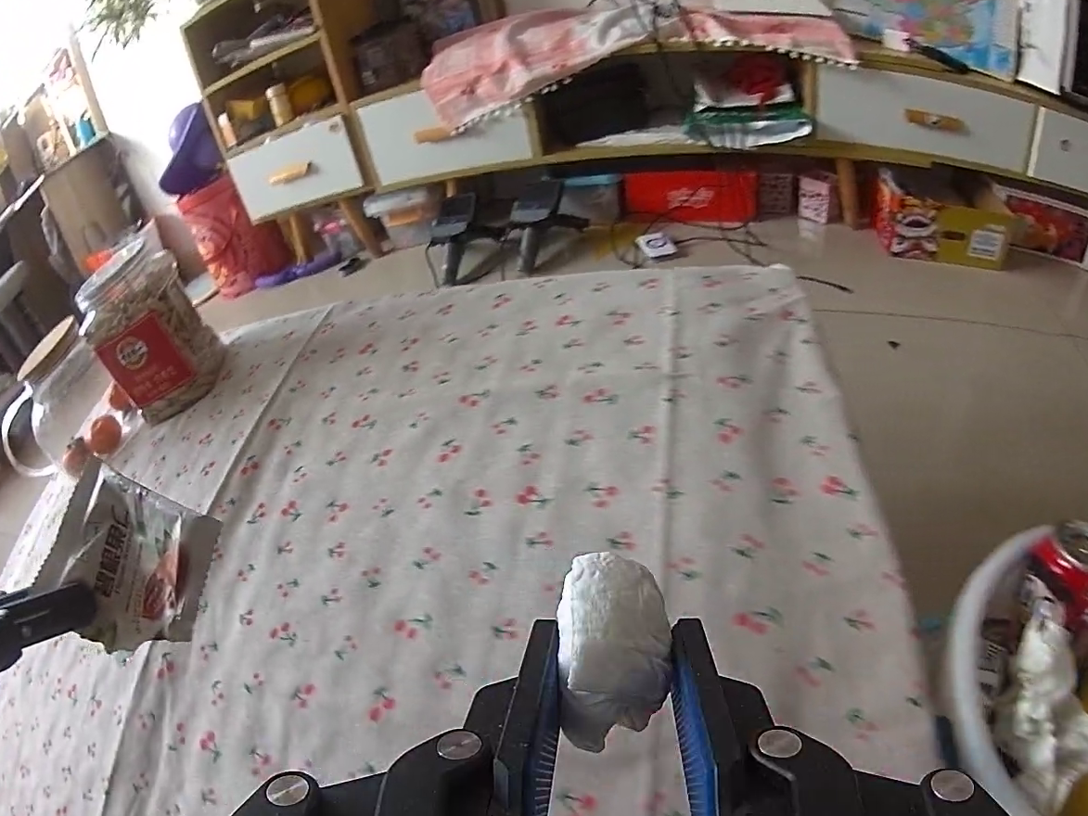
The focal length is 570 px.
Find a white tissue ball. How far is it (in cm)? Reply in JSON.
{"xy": [612, 607], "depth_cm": 11.5}
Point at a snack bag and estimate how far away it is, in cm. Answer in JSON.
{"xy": [128, 541], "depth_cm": 15.2}
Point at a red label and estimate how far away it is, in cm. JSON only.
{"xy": [143, 356], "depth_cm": 34.3}
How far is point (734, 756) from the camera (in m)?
0.073
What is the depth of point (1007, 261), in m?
0.963
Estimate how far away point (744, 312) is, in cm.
36.6
